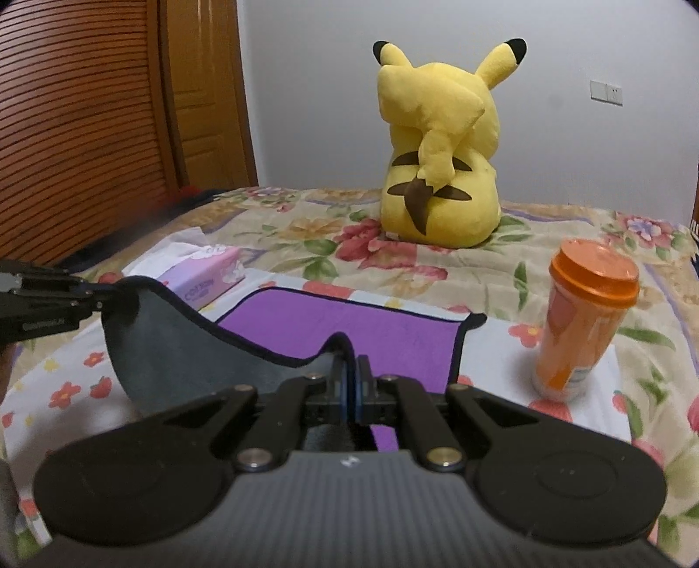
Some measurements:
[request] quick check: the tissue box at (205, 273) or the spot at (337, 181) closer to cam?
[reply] the tissue box at (205, 273)
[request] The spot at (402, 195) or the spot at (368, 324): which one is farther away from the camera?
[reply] the spot at (402, 195)
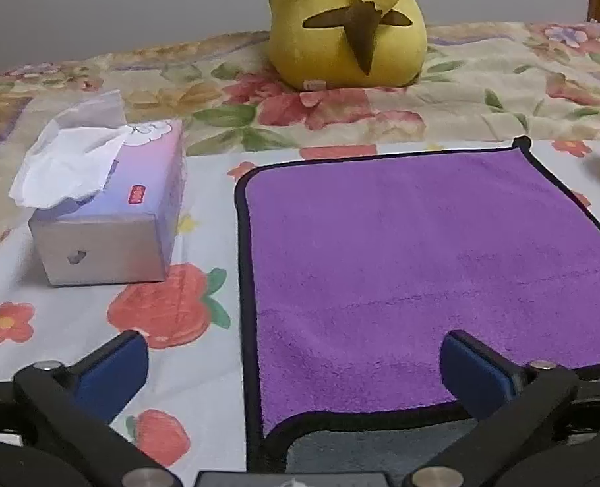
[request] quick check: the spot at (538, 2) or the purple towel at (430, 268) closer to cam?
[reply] the purple towel at (430, 268)
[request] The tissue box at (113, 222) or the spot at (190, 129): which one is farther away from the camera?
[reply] the spot at (190, 129)
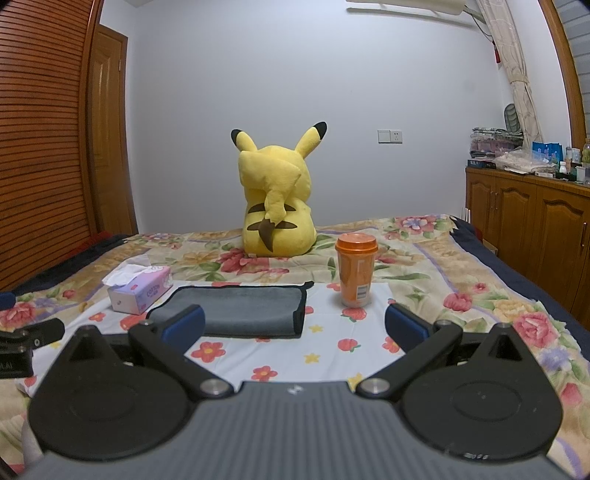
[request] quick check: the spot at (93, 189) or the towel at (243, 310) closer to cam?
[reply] the towel at (243, 310)
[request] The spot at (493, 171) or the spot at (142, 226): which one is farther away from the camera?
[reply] the spot at (142, 226)
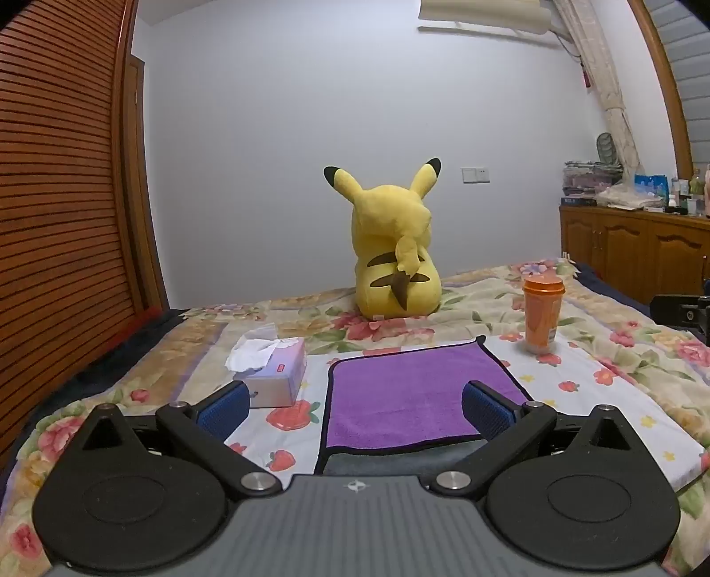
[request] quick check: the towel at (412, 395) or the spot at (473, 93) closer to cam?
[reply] the towel at (412, 395)
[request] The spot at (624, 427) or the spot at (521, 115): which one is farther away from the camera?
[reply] the spot at (521, 115)
